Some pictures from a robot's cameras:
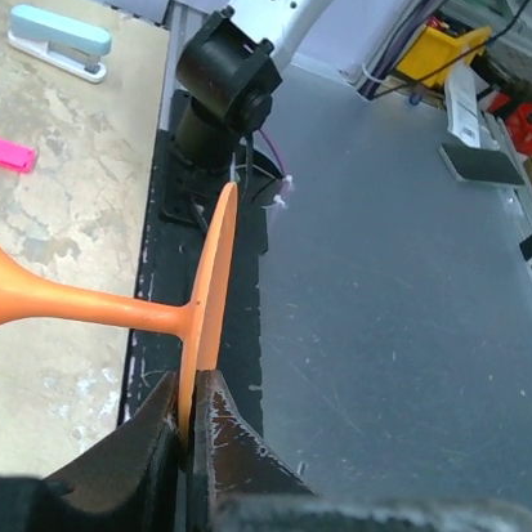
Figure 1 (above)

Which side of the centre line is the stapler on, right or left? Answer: left
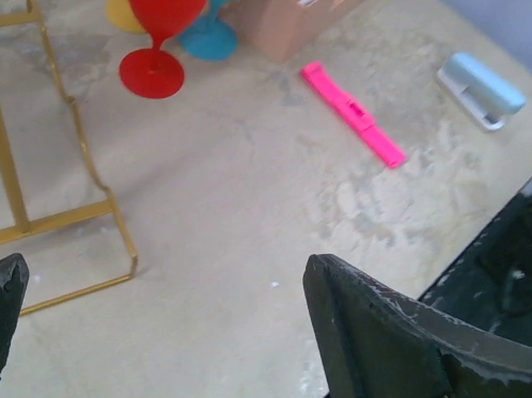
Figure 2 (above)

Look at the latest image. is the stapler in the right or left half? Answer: right
